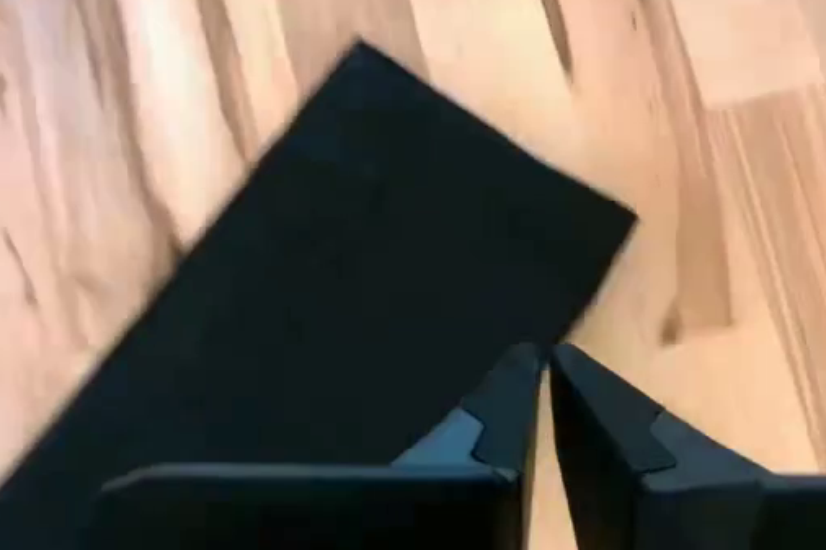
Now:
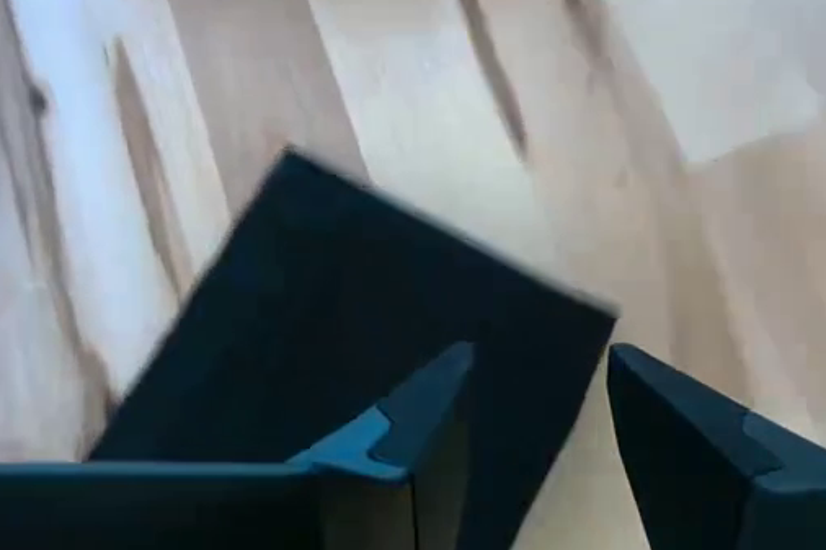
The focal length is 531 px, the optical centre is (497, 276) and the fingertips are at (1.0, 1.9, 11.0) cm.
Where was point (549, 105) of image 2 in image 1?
[596, 37]
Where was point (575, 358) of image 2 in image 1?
[595, 248]
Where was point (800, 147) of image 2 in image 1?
[799, 106]
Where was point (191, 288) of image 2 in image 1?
[256, 153]
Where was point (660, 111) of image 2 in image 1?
[689, 57]
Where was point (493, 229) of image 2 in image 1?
[535, 136]
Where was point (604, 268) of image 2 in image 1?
[627, 179]
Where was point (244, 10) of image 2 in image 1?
out of view
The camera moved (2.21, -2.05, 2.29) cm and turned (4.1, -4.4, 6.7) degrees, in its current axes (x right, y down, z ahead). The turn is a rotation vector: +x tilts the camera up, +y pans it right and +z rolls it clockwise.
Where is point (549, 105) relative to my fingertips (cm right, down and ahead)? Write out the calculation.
In image 1: (596, 37)
Lens distortion: small
Corrected for the turn = (596, 37) rotated by (-4.1, 4.4, -6.7) degrees = (609, 66)
Shift in x = 609 - 549 = 60 px
Pixels from centre = 609 - 497 = 112 px
Depth = (focal length × move right - pixels from centre × move ahead) / shift = (531 × 2.21 - 112 × 2.29) / 60 = (1173.51 - 256.48) / 60 = 917.03 / 60 = 15.3 cm
Right of the camera = (x - centre x) × depth / focal length = (549 - 497) × 15.3 / 531 = 1.5 cm
Down from the camera = (y - centre y) × depth / focal length = (105 - 276) × 15.3 / 531 = -4.9 cm
From the fingertips = (right, down, depth) - fingertips = (1.5, -4.9, 15.3) - (1.0, 1.9, 11.0) = (0.5, -6.8, 4.3) cm
Between the fingers? no
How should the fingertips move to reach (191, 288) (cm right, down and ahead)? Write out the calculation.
In image 1: (256, 153)
Lens distortion: small
Corrected for the turn = (256, 153) rotated by (-4.1, 4.4, -6.7) degrees = (296, 221)
Shift in x = 296 - 191 = 105 px
Pixels from centre = 296 - 497 = -201 px
Depth = (focal length × move right - pixels from centre × move ahead) / shift = (531 × 2.21 - (-201) × 2.29) / 105 = (1173.51 - (-460.29)) / 105 = 1633.8 / 105 = 15.6 cm
Right of the camera = (x - centre x) × depth / focal length = (191 - 497) × 15.6 / 531 = -9.0 cm
Down from the camera = (y - centre y) × depth / focal length = (288 - 276) × 15.6 / 531 = 0.4 cm
From the fingertips = (right, down, depth) - fingertips = (-9.0, 0.4, 15.6) - (1.0, 1.9, 11.0) = (-10.0, -1.5, 4.6) cm
Between the fingers? no
